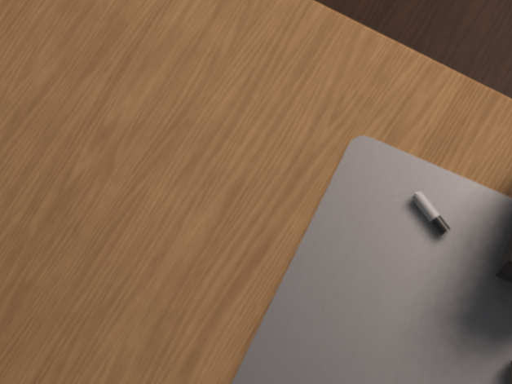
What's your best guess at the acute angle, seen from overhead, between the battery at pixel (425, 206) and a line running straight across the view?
55 degrees

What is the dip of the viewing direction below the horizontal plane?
75 degrees

